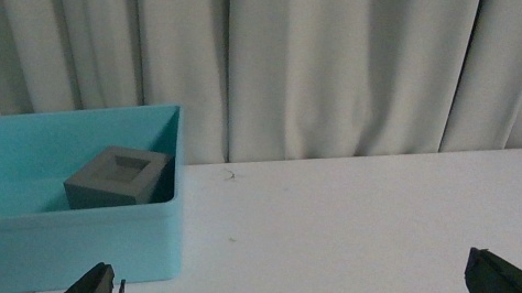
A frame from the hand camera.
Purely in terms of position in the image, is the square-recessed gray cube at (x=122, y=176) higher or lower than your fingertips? higher
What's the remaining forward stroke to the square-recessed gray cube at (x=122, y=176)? approximately 34.7 cm
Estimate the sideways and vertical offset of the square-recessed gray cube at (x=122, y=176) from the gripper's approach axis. left 13.9 cm / down 18.6 cm
